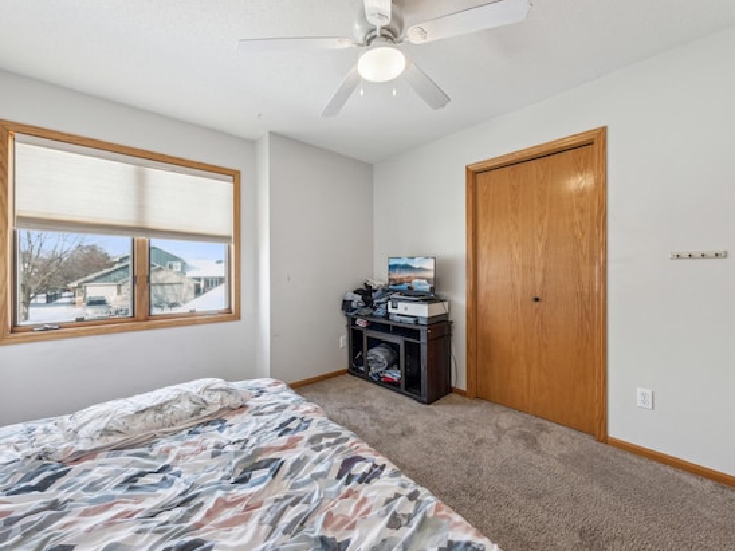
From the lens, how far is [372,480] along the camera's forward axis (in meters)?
1.03

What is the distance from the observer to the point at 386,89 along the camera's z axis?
7.69 feet

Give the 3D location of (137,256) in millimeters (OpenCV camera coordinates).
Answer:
(-1901, -154, 2763)

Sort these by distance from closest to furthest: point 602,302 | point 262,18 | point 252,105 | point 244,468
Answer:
point 244,468, point 262,18, point 602,302, point 252,105

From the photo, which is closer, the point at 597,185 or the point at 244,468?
the point at 244,468

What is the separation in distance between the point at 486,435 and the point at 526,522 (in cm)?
81

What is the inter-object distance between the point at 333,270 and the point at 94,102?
2.37 m

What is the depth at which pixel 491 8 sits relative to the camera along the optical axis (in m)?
1.24

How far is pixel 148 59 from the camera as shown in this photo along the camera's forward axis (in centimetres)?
208

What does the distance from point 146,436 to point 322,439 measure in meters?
0.72

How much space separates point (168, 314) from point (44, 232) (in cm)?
100

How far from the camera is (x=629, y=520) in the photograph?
4.85 ft

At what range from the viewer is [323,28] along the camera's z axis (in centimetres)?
179

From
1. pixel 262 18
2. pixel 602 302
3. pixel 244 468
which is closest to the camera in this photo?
pixel 244 468

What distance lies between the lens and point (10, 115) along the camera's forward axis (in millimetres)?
2248

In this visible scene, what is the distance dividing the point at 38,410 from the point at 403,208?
134 inches

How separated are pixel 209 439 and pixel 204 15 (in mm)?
2055

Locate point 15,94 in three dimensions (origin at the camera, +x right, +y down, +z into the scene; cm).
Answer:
(-235, -121, 226)

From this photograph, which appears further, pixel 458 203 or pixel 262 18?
pixel 458 203

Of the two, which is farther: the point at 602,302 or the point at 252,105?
the point at 252,105

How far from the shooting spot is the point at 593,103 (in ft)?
7.32

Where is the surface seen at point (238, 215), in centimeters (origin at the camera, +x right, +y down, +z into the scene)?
(-127, -59, 325)

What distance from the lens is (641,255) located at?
6.63ft
